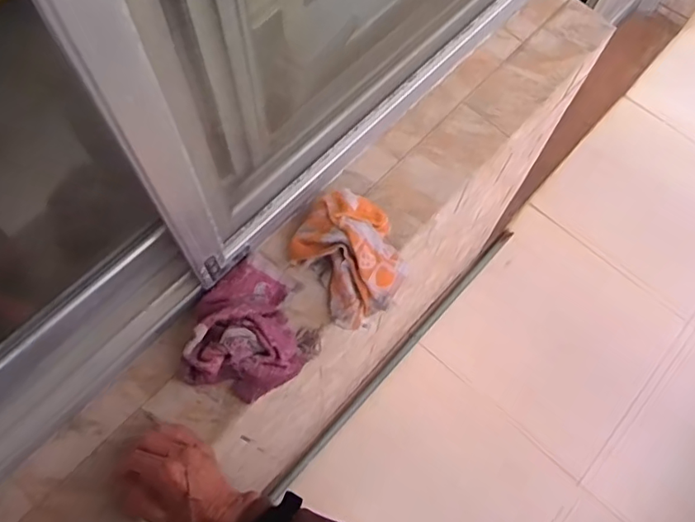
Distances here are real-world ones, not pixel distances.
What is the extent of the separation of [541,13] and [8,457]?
38.08 inches

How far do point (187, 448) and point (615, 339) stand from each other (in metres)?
1.604

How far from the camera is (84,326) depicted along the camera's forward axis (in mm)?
605

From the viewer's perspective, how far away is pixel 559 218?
2.177m

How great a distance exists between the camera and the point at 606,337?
180.6 centimetres

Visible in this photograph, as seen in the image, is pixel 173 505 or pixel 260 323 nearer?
pixel 173 505

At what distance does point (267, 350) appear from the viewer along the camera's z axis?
627 millimetres

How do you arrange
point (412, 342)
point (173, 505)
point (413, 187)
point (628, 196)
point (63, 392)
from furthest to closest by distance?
point (628, 196) → point (412, 342) → point (413, 187) → point (63, 392) → point (173, 505)

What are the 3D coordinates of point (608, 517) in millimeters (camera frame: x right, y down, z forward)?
(715, 701, 1504)

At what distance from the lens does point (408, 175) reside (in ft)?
2.536

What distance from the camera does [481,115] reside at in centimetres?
81.5

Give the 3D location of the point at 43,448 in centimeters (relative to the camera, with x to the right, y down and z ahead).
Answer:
(-33.3, 20.6, 60.2)

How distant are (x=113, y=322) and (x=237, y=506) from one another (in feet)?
0.808

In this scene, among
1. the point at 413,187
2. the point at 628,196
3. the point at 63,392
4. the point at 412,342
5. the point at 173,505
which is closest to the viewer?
the point at 173,505

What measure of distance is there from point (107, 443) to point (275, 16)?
496mm

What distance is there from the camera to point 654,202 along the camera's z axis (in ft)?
6.623

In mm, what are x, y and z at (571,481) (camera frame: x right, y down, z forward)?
(638, 626, 1564)

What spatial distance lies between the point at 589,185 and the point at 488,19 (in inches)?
61.36

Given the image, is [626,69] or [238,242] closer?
[238,242]

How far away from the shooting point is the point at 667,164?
2035 mm

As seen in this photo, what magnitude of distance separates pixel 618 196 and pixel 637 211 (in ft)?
0.314

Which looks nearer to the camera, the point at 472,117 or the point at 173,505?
the point at 173,505

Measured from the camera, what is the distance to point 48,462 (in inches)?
23.67
